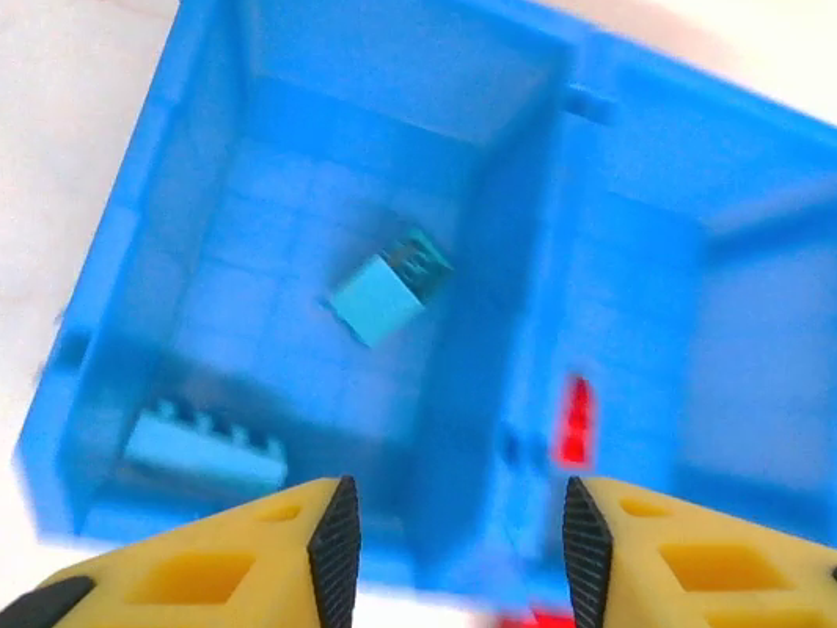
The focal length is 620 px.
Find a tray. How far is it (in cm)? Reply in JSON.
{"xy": [170, 203], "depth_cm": 22.6}
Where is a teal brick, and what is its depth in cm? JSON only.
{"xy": [390, 297], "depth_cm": 28.6}
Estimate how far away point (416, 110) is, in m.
0.318
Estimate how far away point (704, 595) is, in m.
0.060
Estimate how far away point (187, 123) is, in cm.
22.0
